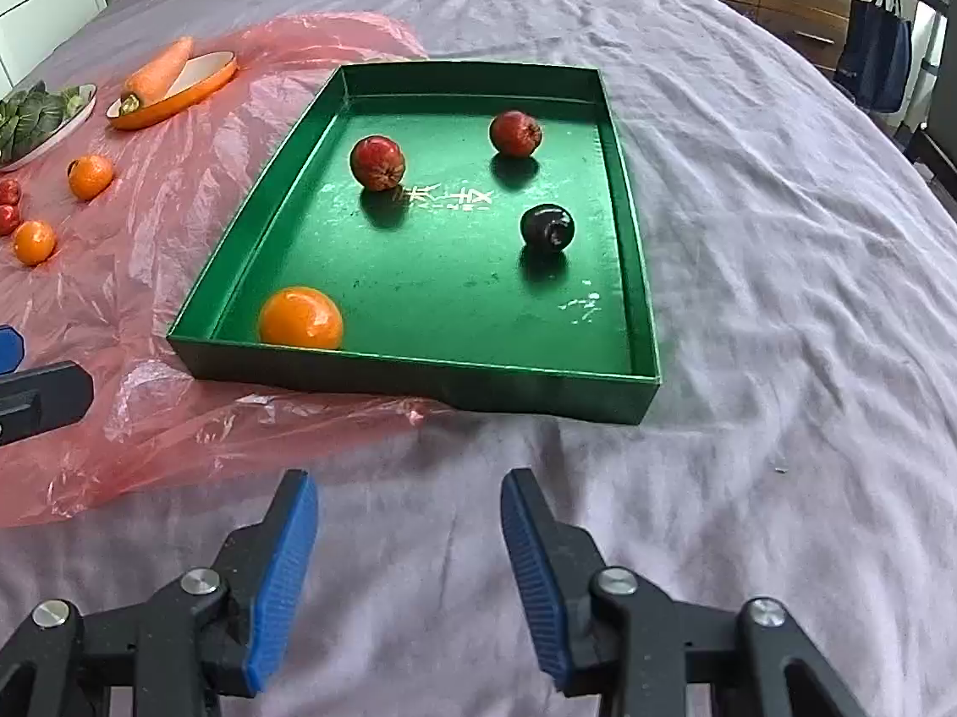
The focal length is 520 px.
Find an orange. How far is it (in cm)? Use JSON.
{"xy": [298, 316], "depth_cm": 23.0}
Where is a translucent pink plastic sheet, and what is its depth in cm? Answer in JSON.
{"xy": [101, 304], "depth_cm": 29.3}
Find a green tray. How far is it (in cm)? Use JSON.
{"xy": [448, 312], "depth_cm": 25.9}
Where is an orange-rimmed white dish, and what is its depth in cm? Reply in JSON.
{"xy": [209, 79], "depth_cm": 48.7}
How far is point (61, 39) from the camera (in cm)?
130.1
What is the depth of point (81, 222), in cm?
36.9
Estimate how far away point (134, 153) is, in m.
0.423
